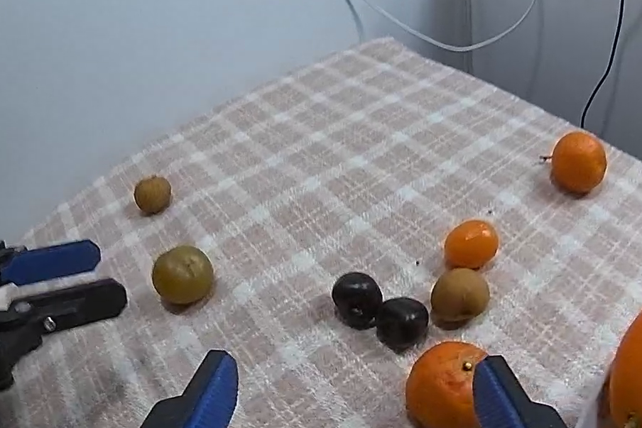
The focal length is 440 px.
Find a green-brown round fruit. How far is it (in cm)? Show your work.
Position in the image: (183, 272)
Edge pixels: (171, 249), (194, 302)
Apparent size = sqrt((194 - 171)**2 + (302 - 249)**2) = 58 px
Actual size ~ 3.1 cm
Depth = focal length * actual size / apparent size = 440 * 3.1 / 58 = 23.5 cm
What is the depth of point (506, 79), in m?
0.543
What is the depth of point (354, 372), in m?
0.193
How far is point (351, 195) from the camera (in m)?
0.275
